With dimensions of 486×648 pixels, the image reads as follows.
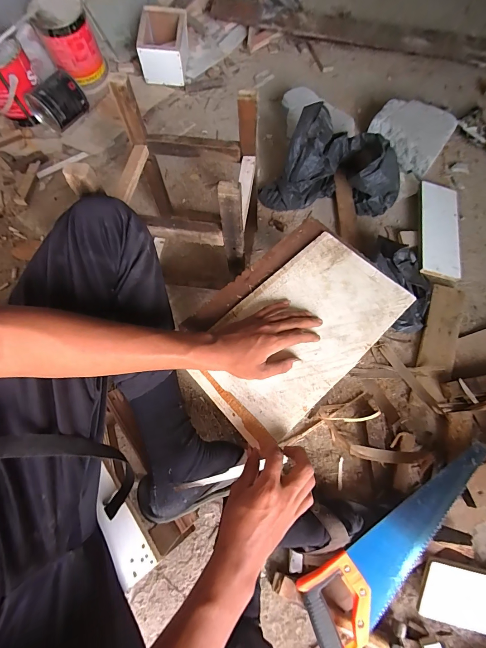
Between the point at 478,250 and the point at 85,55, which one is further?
the point at 85,55

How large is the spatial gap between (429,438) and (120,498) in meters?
0.586

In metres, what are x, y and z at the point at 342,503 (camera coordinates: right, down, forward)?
(0.185, 0.337, 0.565)

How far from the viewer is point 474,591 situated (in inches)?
20.09

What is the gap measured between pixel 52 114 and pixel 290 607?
132.3cm

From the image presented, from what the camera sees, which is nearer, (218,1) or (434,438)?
(434,438)

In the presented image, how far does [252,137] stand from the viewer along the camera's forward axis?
0.546 m

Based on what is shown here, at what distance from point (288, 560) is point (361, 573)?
141 millimetres

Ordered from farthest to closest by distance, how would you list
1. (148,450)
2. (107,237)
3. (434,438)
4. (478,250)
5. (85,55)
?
(85,55) → (478,250) → (434,438) → (148,450) → (107,237)

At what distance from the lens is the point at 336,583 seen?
0.562 metres

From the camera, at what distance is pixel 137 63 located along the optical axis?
0.988 metres

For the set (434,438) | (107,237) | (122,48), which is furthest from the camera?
(122,48)

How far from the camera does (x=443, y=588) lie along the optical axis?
1.715 ft

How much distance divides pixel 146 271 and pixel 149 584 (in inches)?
23.30

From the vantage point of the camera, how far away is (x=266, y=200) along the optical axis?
0.818 m

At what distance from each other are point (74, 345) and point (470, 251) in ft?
2.973

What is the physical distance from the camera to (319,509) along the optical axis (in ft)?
1.760

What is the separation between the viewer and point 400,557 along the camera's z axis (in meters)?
0.510

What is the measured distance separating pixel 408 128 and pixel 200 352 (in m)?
0.868

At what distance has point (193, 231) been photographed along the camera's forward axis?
19.92 inches

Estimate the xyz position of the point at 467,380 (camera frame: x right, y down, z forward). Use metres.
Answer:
(0.468, 0.118, 0.630)

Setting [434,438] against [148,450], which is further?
[434,438]

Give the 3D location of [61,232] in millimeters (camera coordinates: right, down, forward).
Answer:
(-246, -125, 412)
